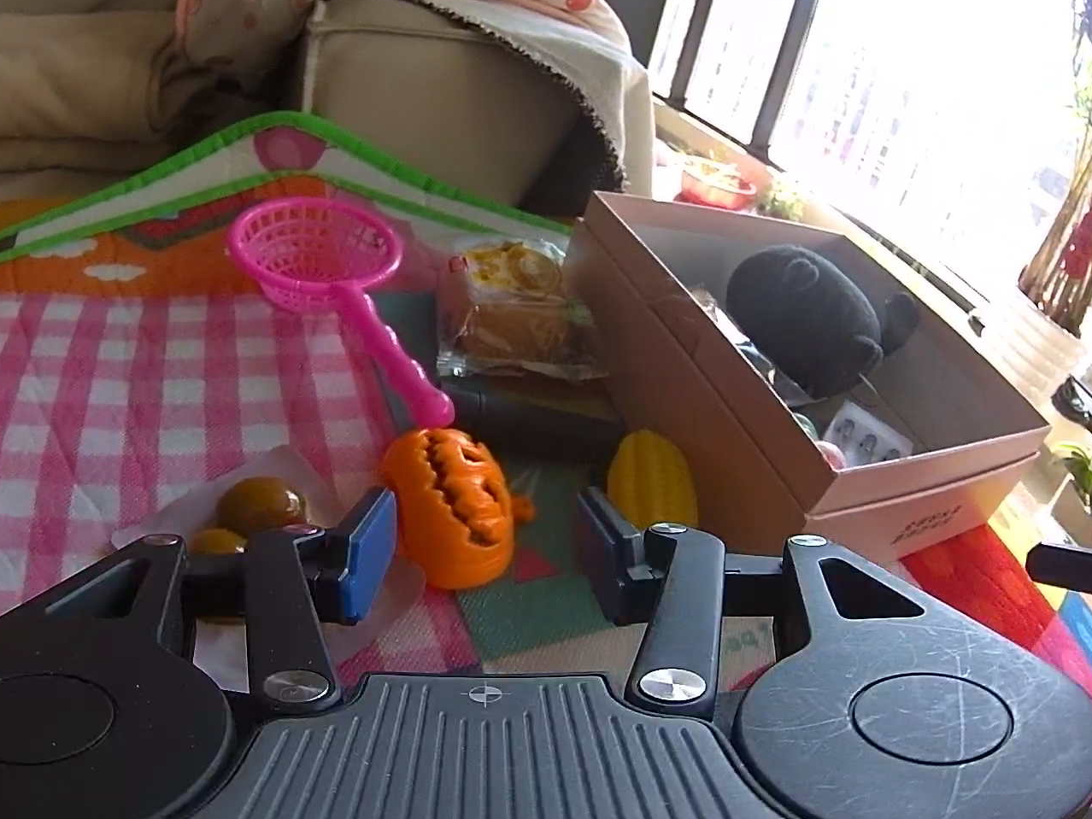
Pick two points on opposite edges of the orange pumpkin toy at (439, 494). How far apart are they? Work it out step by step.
Actual size: about 5.4 cm
Endpoints: (397, 440), (501, 575)
Size in the image = sqrt((501 - 397)^2 + (575 - 440)^2) = 170 px
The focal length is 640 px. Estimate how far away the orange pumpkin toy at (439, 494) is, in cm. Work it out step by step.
Distance from the camera = focal length * actual size / size in the image = 640 * 5.4 / 170 = 20.3 cm
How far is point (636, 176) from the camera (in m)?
0.464
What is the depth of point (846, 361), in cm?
28.7
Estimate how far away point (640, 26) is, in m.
0.983
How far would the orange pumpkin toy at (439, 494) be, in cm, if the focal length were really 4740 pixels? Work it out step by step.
Distance from the camera = focal length * actual size / size in the image = 4740 * 5.4 / 170 = 150.6 cm
